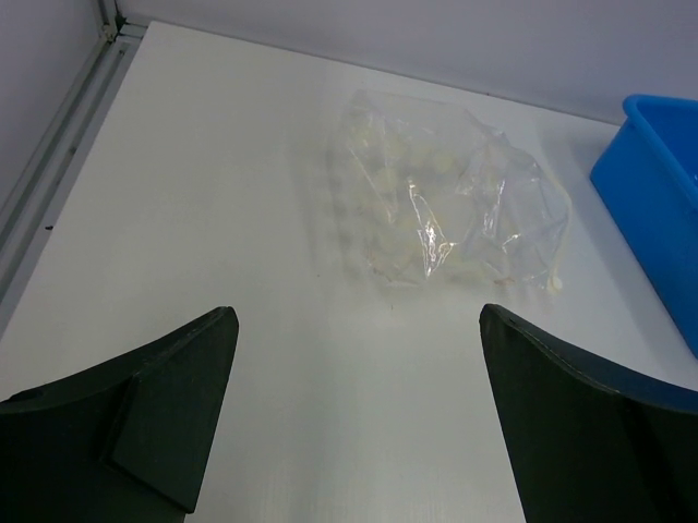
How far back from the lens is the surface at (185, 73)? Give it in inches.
23
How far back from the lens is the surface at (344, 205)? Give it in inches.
21
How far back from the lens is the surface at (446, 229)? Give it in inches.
21
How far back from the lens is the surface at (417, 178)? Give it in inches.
23
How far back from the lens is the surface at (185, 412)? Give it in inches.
4
